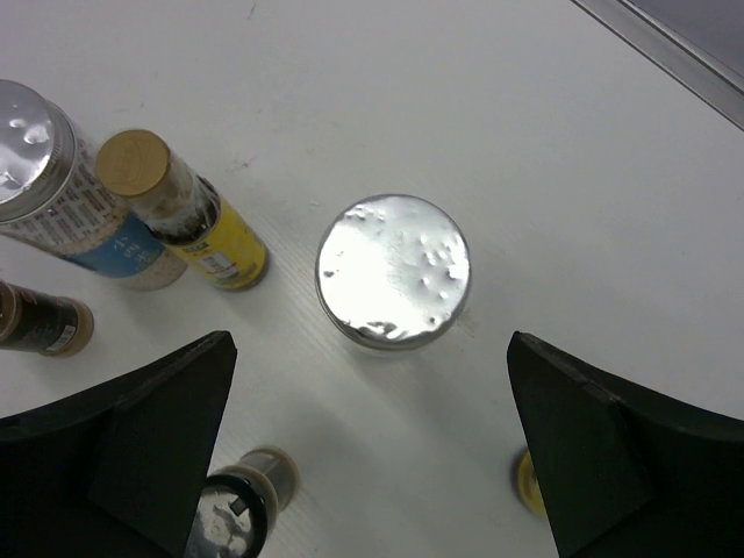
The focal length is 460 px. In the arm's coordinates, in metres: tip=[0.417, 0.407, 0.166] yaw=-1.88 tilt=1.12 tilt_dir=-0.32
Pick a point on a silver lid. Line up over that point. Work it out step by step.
Silver lid: pixel (393, 256)
Spot straight below the gripper: (367, 345)
Offset right in the image: about 0.009 m
Offset up in the image: about 0.031 m
Image right, in the arm's axes = (cos(yaw), sin(yaw)) = (cos(-1.88), sin(-1.88)) = (-0.304, -0.953)
Image up, in the arm's axes = (-sin(yaw), cos(yaw)) = (0.953, -0.304)
Move = offset right * image right + offset up * image up = 0.009 * (-0.304, -0.953) + 0.031 * (0.953, -0.304) = (0.027, -0.018) m
New position = tip + move = (0.417, 0.407) + (0.027, -0.018) = (0.444, 0.389) m
Length of the move = sqrt(0.027^2 + (-0.018)^2) = 0.032 m
Lined up before moving (within 0.02 m)? 0.032 >= 0.02, so no
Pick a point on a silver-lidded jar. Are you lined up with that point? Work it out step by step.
Silver-lidded jar: pixel (58, 209)
Spot straight below the gripper: (367, 345)
Offset right in the image: about -0.129 m
Offset up in the image: about 0.058 m
Image right, in the arm's axes = (cos(yaw), sin(yaw)) = (cos(-1.88), sin(-1.88)) = (-0.304, -0.953)
Image up, in the arm's axes = (-sin(yaw), cos(yaw)) = (0.953, -0.304)
Move = offset right * image right + offset up * image up = -0.129 * (-0.304, -0.953) + 0.058 * (0.953, -0.304) = (0.094, 0.105) m
New position = tip + move = (0.417, 0.407) + (0.094, 0.105) = (0.511, 0.512) m
Length of the move = sqrt(0.094^2 + 0.105^2) = 0.141 m
Lined up (within 0.02 m)? 0.141 >= 0.02, so no
